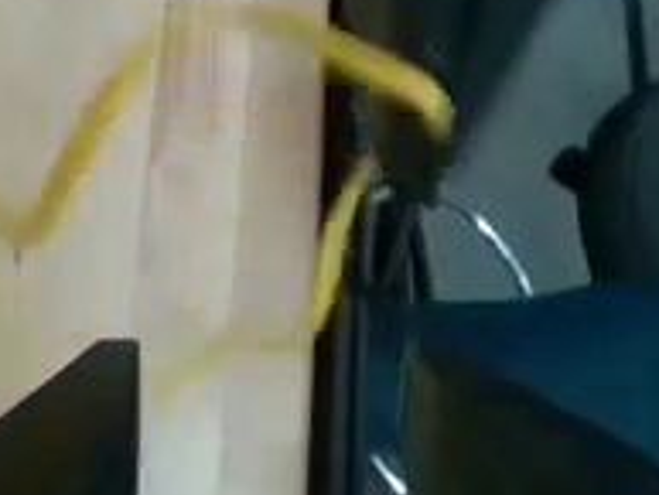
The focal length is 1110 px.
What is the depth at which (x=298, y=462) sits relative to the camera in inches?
17.72

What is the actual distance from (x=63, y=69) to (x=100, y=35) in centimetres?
2.6

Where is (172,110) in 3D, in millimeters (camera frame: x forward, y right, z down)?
(442, -64, -55)

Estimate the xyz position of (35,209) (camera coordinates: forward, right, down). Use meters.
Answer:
(0.383, -0.105, -0.013)

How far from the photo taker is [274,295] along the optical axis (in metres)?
0.46

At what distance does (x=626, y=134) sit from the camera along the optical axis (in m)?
1.10

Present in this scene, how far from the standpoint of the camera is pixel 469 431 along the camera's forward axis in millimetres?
86

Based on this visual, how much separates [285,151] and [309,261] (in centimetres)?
4.9

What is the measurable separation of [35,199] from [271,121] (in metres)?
0.13

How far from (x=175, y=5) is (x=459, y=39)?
0.34 meters

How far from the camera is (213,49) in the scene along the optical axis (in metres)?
0.47

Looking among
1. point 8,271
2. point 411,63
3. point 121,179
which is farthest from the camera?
point 121,179

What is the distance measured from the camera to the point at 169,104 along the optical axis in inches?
17.37

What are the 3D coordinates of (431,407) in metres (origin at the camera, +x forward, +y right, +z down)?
(0.094, 0.008, 0.013)

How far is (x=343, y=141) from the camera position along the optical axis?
0.51m

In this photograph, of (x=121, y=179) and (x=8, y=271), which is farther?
(x=121, y=179)

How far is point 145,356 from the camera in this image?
40.5 cm

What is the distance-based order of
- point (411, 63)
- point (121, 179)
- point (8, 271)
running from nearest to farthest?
point (411, 63)
point (8, 271)
point (121, 179)

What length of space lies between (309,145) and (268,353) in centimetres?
10.1

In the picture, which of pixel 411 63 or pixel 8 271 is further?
pixel 8 271

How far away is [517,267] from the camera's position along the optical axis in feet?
6.23

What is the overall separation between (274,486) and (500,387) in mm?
356
